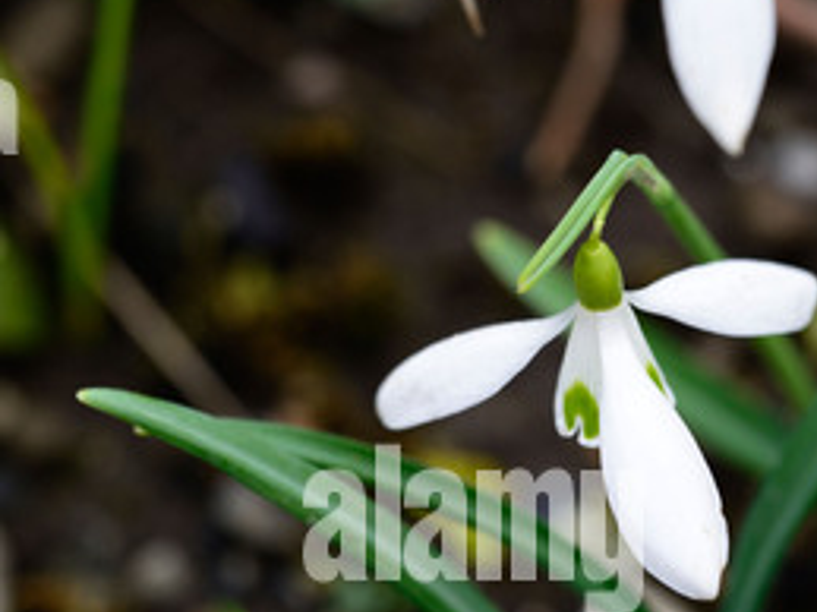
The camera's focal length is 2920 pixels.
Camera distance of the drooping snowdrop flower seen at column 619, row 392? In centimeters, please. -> About 28.6 centimeters
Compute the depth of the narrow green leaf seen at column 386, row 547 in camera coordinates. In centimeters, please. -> About 32.3 centimeters
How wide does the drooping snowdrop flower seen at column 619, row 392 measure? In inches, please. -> About 1.5 inches
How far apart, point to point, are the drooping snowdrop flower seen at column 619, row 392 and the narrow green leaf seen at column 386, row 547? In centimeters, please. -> About 4.6 centimeters
